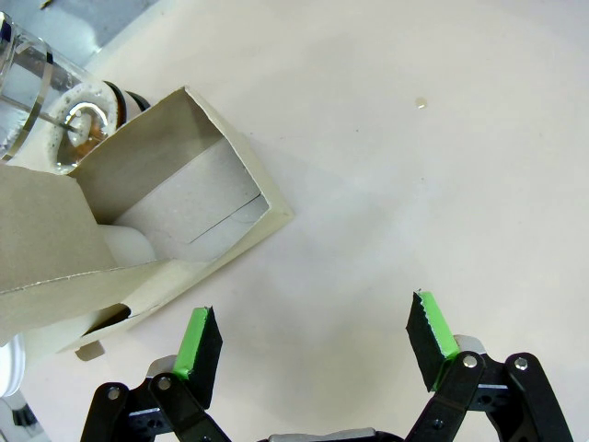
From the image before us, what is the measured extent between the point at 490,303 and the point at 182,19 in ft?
1.18

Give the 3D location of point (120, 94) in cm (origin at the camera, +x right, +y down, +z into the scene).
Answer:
(-12.7, -9.6, 20.8)

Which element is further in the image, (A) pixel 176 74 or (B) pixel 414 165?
(A) pixel 176 74

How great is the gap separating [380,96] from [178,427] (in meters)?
0.24

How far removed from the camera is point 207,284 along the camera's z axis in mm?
244

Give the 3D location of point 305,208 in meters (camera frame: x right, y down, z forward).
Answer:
(0.008, -0.012, 0.238)

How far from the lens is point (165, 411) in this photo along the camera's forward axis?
0.255ft

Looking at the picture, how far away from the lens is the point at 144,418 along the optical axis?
8.3 cm

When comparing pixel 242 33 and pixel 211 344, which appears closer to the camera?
pixel 211 344

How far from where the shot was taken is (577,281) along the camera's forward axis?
204 millimetres

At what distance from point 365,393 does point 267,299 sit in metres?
0.10

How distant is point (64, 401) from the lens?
26.0cm

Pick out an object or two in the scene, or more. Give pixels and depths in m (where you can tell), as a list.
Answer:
- brown cardboard carrier (175, 179): 0.253 m
- clear jug (41, 87)

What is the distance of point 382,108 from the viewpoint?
0.767 feet

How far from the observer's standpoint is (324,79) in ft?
0.79

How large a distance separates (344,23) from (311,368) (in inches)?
10.84

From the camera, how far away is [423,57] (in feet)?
0.76

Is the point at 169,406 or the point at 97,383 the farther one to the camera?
the point at 97,383
